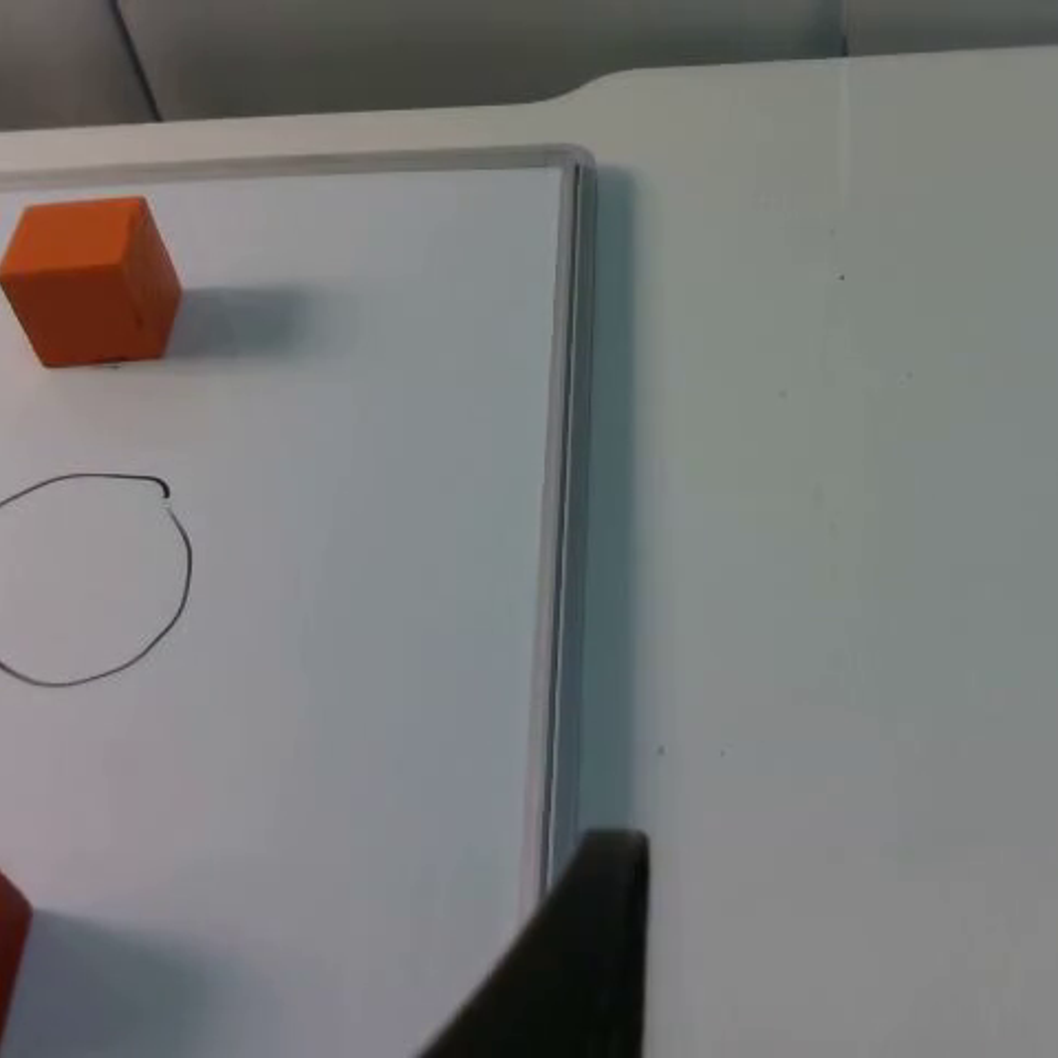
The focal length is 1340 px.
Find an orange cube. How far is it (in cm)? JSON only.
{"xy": [89, 281], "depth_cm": 54.4}
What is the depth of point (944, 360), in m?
0.565
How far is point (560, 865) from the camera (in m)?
0.415
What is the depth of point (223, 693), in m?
0.463
